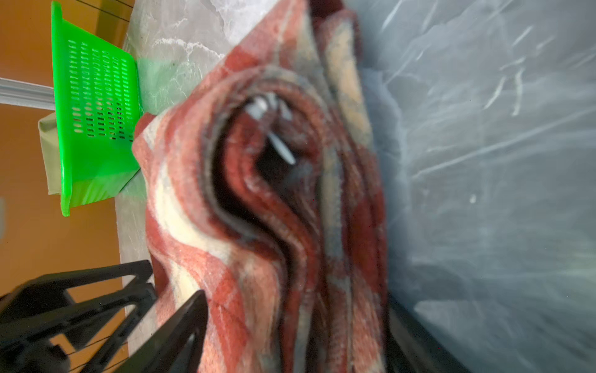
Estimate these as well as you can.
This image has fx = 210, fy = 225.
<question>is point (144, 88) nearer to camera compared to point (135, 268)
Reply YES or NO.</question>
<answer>NO.</answer>
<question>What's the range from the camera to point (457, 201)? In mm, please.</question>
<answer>Roughly 77mm.</answer>
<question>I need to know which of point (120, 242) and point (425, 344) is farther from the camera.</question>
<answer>Point (120, 242).</answer>
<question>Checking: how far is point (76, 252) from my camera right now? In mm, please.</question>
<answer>Roughly 529mm.</answer>
